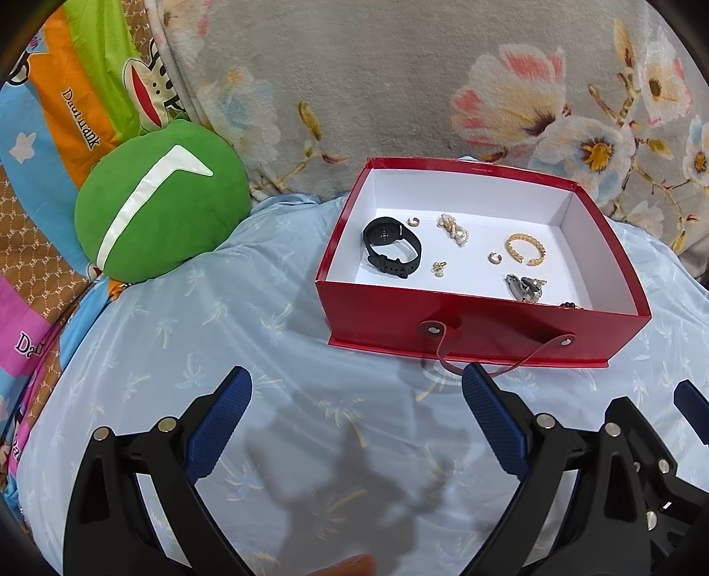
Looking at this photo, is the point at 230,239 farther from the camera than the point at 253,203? no
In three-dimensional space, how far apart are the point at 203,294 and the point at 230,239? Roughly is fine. 13cm
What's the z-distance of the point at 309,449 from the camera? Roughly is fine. 19cm
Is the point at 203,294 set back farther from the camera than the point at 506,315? yes
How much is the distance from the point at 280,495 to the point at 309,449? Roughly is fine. 5cm
